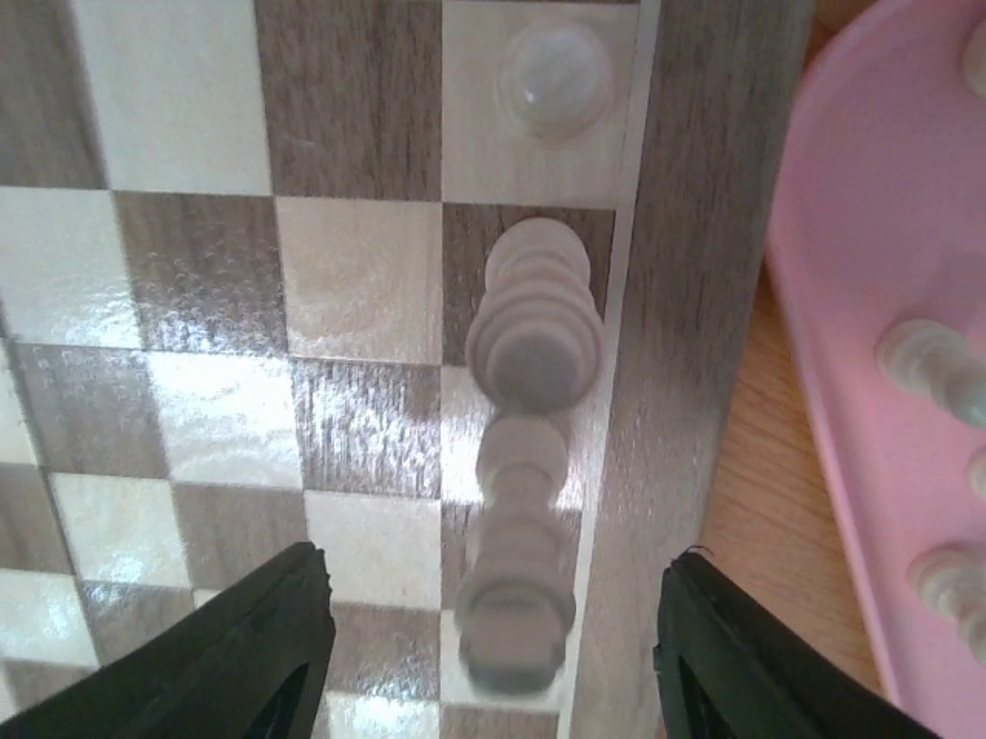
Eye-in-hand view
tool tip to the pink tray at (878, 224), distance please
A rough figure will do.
roughly 0.10 meters
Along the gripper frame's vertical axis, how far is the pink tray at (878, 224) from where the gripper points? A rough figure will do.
up 0.05 meters
